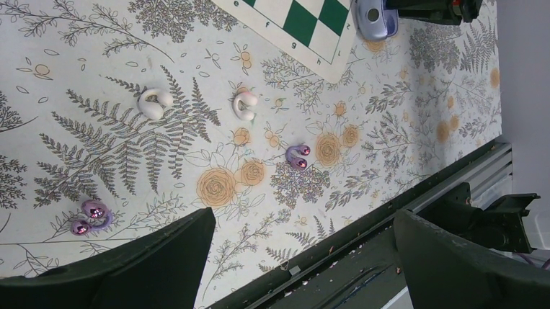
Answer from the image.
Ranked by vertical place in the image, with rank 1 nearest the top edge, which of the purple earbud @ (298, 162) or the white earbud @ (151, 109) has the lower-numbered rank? the white earbud
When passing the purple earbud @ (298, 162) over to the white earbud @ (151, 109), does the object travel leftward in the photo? yes
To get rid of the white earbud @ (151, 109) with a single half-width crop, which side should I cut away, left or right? left
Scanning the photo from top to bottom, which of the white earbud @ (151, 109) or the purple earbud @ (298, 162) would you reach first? the white earbud
